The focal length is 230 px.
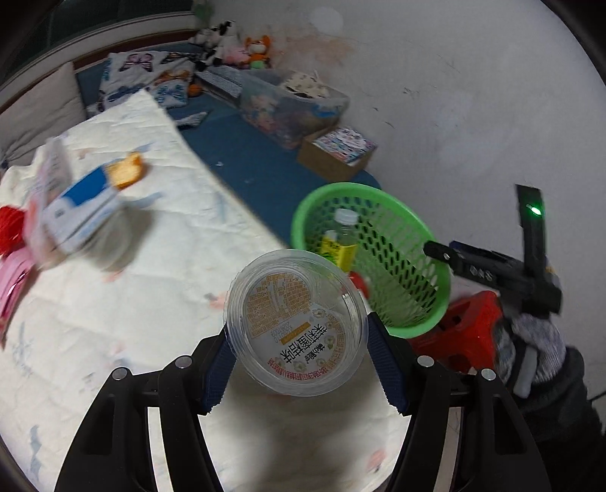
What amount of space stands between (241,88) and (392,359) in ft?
3.710

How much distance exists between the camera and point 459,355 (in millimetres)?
587

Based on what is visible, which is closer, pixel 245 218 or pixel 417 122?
pixel 245 218

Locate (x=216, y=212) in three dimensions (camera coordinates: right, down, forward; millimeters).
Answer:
(-90, -48, 230)

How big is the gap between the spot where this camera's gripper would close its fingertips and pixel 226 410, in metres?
0.096

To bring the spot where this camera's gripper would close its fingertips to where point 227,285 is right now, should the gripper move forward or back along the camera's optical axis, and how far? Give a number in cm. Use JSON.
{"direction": "forward", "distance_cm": 6.3}

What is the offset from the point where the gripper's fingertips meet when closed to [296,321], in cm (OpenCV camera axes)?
(-0.2, -0.4, -2.1)

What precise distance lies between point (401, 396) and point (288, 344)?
0.057 meters

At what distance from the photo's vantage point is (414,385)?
6.6cm

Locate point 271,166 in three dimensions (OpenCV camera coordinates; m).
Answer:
(-0.109, -0.324, 0.780)

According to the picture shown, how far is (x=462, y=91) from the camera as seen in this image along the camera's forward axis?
0.494 meters

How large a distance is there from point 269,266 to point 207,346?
0.159 feet

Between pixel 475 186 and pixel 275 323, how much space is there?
89.3cm

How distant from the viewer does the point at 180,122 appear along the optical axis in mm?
806

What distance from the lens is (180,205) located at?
22.3 centimetres

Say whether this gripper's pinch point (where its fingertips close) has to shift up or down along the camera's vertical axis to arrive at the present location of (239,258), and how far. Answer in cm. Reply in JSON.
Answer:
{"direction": "up", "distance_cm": 3.4}

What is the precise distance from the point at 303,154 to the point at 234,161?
25.0 centimetres

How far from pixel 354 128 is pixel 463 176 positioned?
1.644ft

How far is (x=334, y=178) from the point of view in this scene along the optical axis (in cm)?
79.6

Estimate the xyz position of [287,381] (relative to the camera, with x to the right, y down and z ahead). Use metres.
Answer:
(-0.007, 0.057, 0.097)

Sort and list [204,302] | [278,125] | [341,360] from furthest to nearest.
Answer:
[278,125] → [204,302] → [341,360]

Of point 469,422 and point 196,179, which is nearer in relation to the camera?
point 469,422

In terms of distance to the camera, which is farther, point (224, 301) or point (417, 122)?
point (417, 122)

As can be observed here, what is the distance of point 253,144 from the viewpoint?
2.713 ft

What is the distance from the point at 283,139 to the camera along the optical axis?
838 millimetres

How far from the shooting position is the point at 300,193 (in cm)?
74.1

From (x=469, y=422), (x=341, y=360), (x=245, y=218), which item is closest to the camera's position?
(x=469, y=422)
